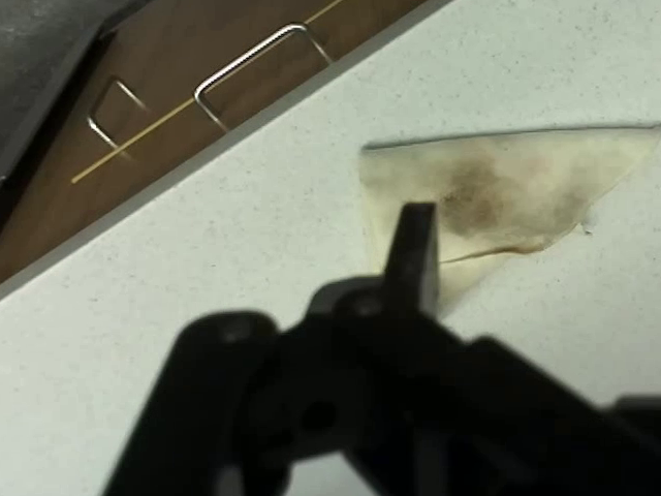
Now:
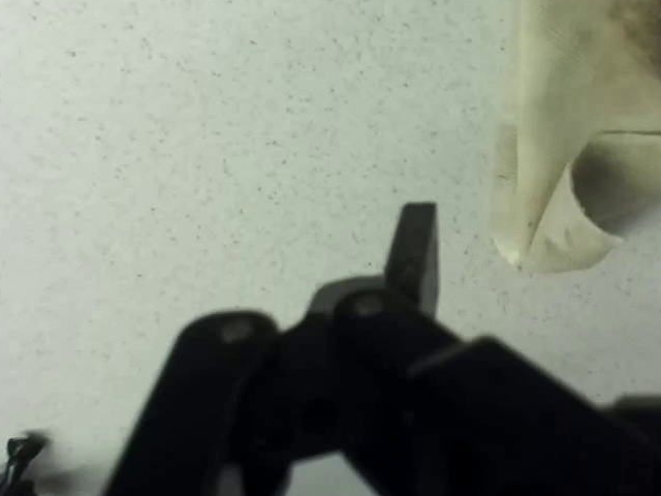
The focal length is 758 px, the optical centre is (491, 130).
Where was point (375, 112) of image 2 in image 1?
[296, 283]
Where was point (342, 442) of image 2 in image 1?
on the gripper
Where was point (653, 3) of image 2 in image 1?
[441, 204]
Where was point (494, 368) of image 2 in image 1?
on the gripper
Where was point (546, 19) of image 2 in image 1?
[388, 221]
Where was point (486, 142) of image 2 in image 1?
hidden
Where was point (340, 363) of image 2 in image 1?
on the gripper
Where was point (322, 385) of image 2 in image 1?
on the gripper
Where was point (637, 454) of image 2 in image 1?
on the gripper
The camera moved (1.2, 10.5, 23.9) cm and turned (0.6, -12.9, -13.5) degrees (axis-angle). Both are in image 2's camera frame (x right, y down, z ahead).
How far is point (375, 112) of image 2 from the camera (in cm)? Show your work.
Match in image 1: (296, 283)
Lens distortion: small
Without the rotation = (296, 283) rotated by (-0.6, 12.9, 13.5) degrees = (439, 257)
Disparity in y = 257 - 112 = 145 px
Pixels from centre = 257 - 130 = 127 px
Depth = (focal length * move down - pixels from centre * move ahead) / disparity = (758 * 10.5 - 127 * 23.9) / 145 = (7959 - 3035.3) / 145 = 4923.7 / 145 = 34.0 cm
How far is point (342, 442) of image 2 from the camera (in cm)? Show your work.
Match in image 1: it moves with the camera, so can't triangulate
Estimated depth ≈ 11.7 cm
